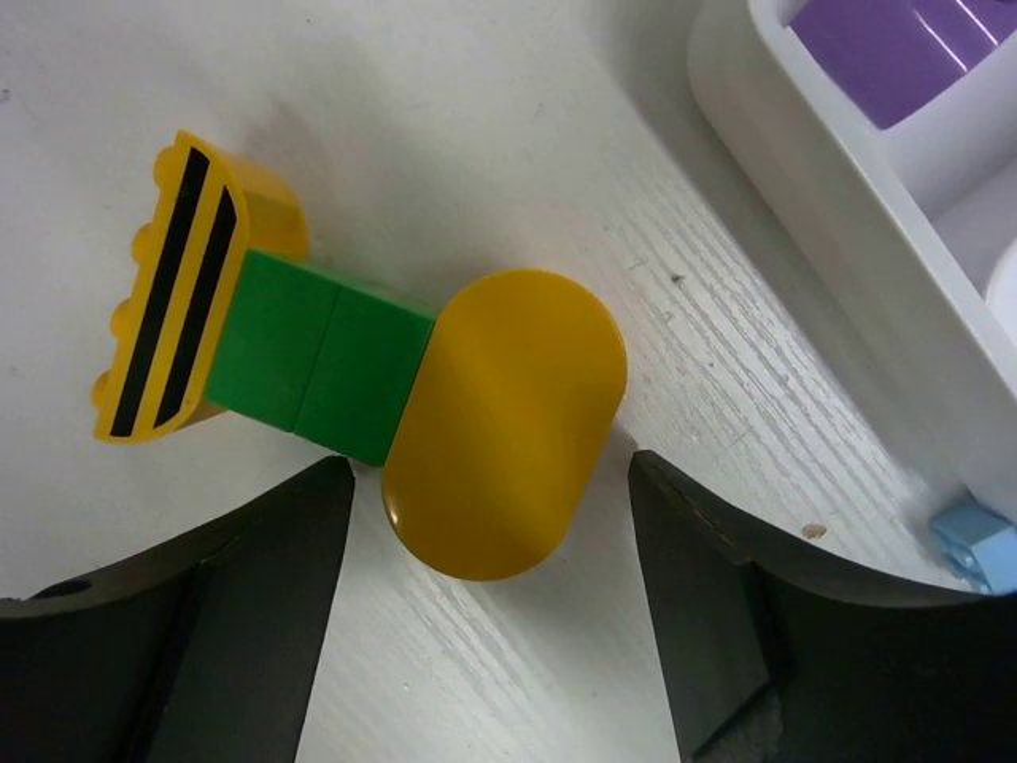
Question: Roughly how long would you say the green brick at <283, 301> is?
Answer: 0.031 m.

Question: Measure the width of the green brick at <283, 301> from the image.
Answer: 0.019 m.

